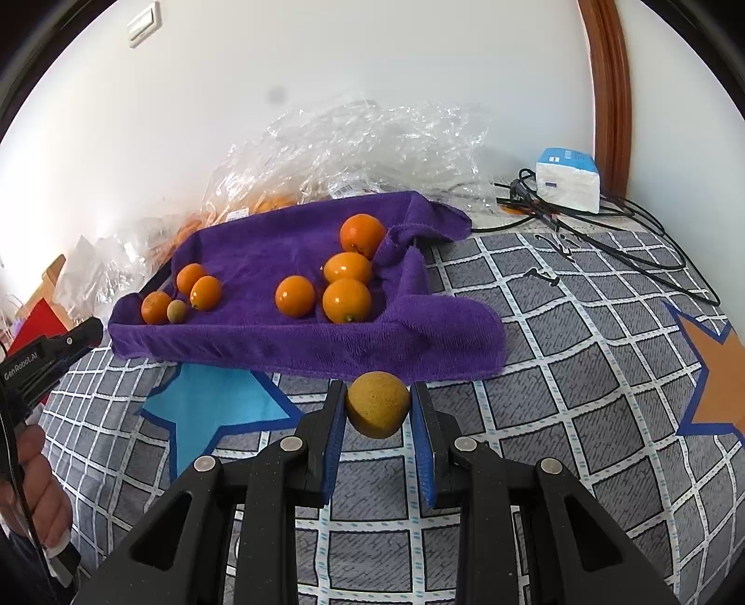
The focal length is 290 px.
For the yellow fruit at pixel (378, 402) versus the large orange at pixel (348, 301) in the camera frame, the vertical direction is down.
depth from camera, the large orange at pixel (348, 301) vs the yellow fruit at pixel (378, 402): farther
